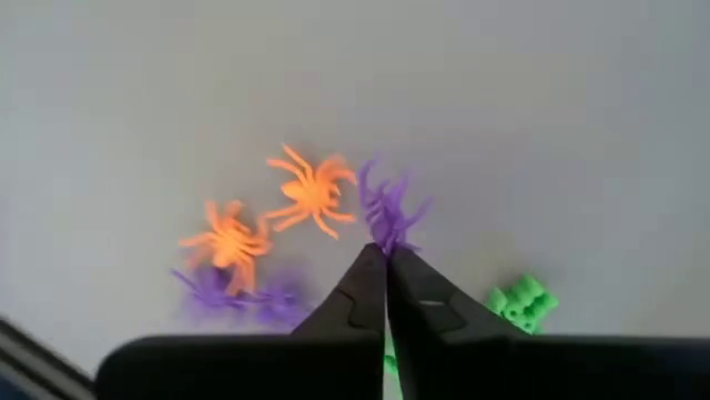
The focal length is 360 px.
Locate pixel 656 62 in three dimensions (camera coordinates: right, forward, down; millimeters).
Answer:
(85, 101, -38)

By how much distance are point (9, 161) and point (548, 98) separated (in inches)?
7.77

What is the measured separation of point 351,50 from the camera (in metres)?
0.113

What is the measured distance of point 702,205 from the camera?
0.105 metres

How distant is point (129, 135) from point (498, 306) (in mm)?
143

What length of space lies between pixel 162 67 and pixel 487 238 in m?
0.125

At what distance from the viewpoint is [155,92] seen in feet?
0.411

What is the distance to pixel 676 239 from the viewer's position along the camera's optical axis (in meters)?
0.108

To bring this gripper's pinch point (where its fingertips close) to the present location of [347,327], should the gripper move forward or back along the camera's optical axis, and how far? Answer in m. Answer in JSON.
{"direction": "back", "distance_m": 0.051}

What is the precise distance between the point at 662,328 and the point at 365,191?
4.13 inches

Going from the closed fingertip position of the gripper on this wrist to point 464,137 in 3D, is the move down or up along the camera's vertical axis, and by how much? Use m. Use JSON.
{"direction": "up", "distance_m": 0.038}

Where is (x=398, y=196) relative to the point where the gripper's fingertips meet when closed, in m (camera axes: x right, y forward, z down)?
(0.004, 0.010, -0.019)

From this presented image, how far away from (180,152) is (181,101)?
0.018m

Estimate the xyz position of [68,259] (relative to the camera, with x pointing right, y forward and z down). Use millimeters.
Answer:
(-117, 144, 25)

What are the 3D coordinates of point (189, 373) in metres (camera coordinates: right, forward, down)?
(-0.016, 0.035, 0.017)

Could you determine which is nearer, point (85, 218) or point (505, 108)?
point (505, 108)

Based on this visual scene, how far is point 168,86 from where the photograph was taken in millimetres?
124

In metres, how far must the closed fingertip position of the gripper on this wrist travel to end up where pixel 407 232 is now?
0.015

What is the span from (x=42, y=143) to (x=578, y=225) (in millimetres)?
194

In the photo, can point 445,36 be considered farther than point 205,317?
No

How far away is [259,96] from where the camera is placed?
0.120 meters

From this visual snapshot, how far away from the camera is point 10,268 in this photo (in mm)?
149

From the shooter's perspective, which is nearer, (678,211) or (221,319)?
(678,211)

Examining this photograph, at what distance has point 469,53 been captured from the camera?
108 millimetres

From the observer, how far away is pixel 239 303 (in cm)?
13.4
